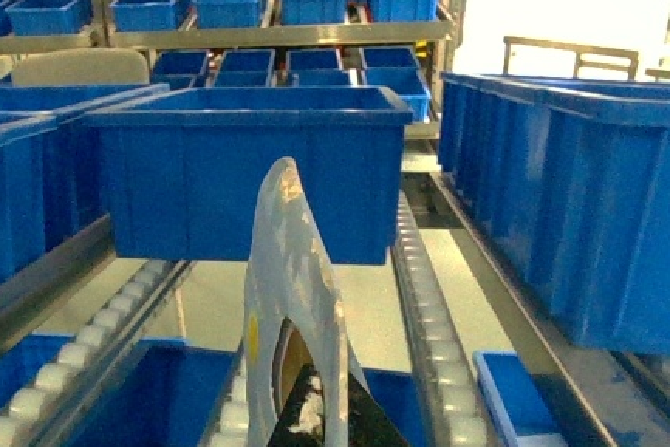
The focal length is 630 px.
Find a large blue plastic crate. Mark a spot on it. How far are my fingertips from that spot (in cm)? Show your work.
Where the fingertips would meet: at (319, 388), depth ~ 10.0 cm
Large blue plastic crate: at (186, 155), depth ~ 67.7 cm
Forward = object depth - fingertip depth = 67.7 - 10.0 = 57.7 cm
Right of the fingertips ~ -9.5 cm
Down from the fingertips ~ -12.3 cm
Straight-line distance = sqrt(forward**2 + right**2 + down**2) = sqrt(57.7**2 + (-9.5)**2 + (-12.3)**2) = 59.8 cm
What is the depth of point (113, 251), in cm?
76.0
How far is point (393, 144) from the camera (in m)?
0.65
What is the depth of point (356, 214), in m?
0.68
